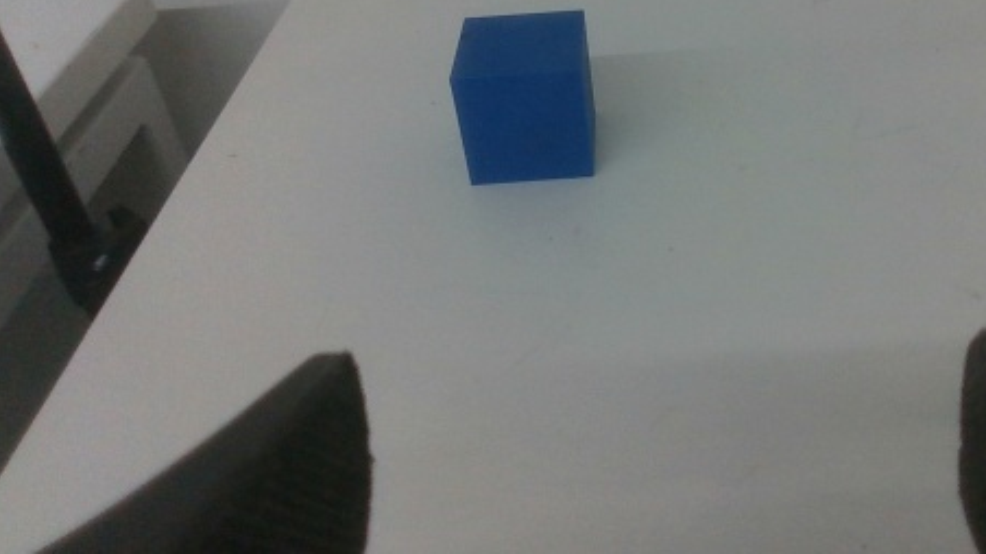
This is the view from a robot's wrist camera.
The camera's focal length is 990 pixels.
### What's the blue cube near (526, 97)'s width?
Roughly 5.3 centimeters

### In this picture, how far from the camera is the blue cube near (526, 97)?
Roughly 37.2 centimeters

